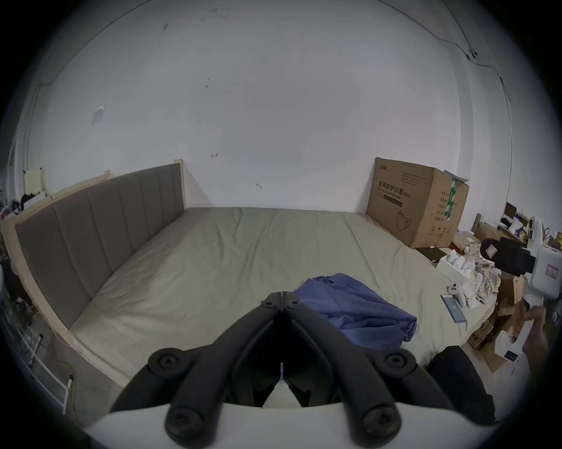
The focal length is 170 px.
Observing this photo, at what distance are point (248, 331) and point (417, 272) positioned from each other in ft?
2.775

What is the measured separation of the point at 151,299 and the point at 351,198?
140.5 cm

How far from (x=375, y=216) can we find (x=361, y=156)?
0.490 m

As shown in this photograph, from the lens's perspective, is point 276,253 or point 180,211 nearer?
point 276,253

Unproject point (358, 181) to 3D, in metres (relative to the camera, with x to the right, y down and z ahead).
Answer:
(0.624, -0.358, 1.227)

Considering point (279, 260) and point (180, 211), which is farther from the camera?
point (180, 211)

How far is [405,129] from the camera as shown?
103.8 centimetres

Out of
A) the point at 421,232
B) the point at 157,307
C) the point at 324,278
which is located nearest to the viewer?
the point at 157,307

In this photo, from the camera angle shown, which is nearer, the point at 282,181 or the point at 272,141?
the point at 272,141

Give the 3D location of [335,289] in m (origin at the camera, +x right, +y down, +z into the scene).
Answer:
(0.168, 0.197, 0.470)

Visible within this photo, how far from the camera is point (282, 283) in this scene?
0.522 m

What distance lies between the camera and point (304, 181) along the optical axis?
3.940 ft

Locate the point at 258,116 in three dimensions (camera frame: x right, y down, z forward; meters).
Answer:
(-0.152, -0.750, 0.987)

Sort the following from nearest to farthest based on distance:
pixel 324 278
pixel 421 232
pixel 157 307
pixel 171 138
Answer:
pixel 157 307 < pixel 324 278 < pixel 421 232 < pixel 171 138

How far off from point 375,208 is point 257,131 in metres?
1.072

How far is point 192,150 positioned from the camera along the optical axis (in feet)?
3.367

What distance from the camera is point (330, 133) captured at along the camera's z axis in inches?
41.99

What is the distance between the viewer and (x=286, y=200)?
124.6cm

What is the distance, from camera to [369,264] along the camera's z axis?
63.9 centimetres

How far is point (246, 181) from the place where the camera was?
1.166m

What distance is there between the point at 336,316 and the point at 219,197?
1.108 metres

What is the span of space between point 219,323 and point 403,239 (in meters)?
1.079

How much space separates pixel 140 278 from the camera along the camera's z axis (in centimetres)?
44.1
